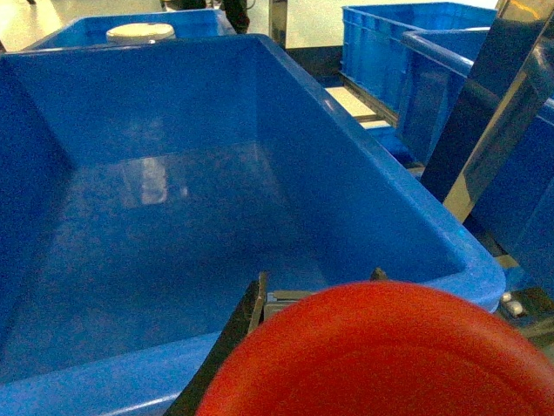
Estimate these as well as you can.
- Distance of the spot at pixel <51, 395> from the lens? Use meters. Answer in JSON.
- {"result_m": 0.119}
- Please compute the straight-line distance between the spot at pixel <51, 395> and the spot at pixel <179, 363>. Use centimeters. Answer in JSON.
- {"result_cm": 4.2}
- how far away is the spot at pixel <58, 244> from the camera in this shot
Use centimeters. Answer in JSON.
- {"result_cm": 42.3}
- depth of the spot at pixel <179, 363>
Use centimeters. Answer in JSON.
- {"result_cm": 12.7}
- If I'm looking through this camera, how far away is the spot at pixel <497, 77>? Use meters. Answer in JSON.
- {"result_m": 0.227}
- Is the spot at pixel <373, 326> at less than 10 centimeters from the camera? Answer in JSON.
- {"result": true}
